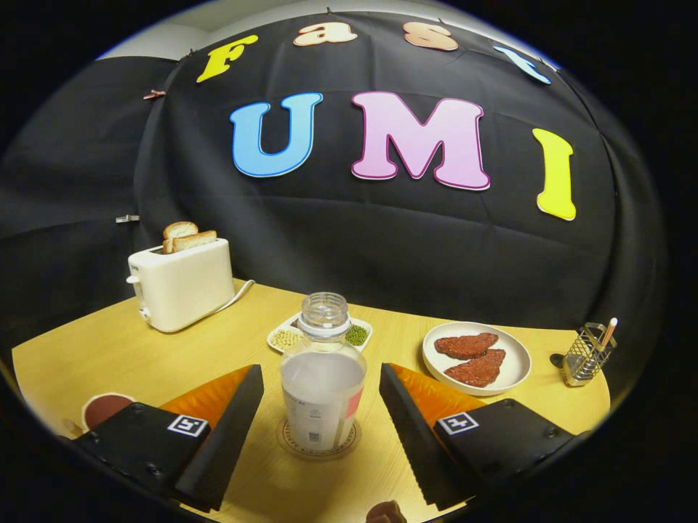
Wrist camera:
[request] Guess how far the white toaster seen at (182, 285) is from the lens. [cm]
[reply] 34.6 centimetres
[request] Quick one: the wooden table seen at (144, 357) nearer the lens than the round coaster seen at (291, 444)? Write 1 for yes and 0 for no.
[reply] 0
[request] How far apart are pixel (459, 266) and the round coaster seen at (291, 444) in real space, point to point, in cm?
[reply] 53.1 centimetres
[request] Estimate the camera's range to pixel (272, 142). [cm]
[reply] 56.3 centimetres
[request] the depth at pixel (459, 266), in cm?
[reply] 53.6 centimetres
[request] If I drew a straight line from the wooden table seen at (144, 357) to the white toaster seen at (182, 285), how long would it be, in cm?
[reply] 16.9 centimetres
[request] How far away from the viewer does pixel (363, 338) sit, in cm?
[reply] 38.1 centimetres
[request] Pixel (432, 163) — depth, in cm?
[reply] 49.1 centimetres
